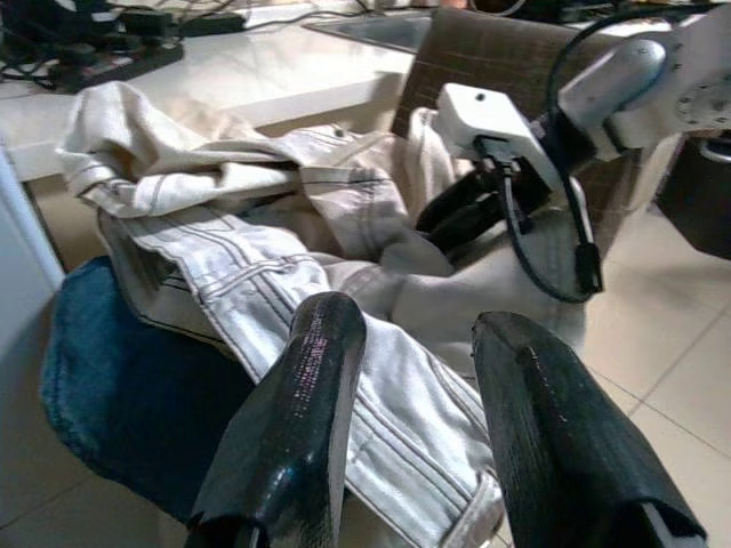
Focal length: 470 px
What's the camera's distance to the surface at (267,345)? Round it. Around 24 centimeters.
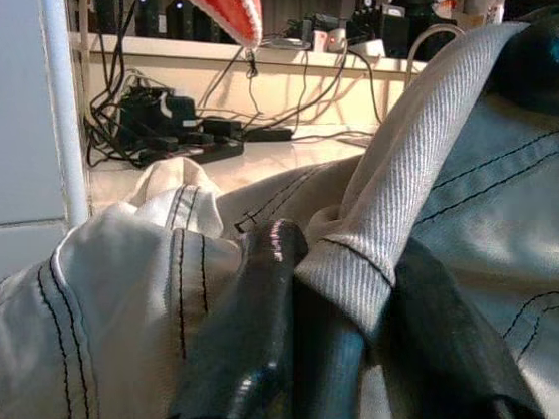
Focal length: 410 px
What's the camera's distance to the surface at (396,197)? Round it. Around 7 centimeters.
